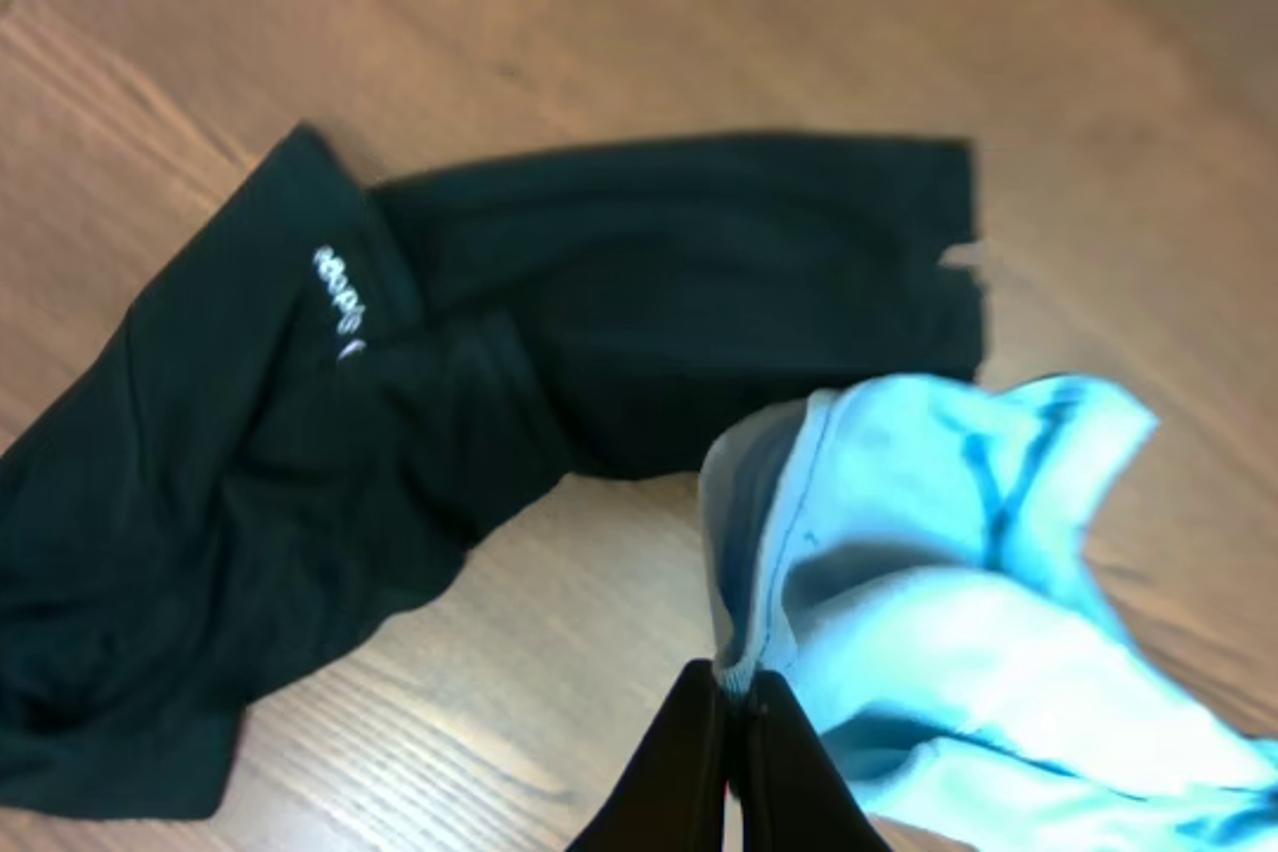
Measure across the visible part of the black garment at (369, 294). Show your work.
Actual size ~ 21.1 cm
Edges: (282, 143), (501, 522)
Apparent size = sqrt((501 - 282)**2 + (522 - 143)**2) = 438 px
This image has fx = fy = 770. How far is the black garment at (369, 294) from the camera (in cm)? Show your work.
Depth = focal length * actual size / apparent size = 770 * 21.1 / 438 = 37.1 cm
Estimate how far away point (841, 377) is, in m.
0.398
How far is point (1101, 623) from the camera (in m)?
0.426
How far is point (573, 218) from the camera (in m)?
0.386
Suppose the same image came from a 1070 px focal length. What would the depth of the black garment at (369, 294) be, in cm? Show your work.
Depth = focal length * actual size / apparent size = 1070 * 21.1 / 438 = 51.5 cm
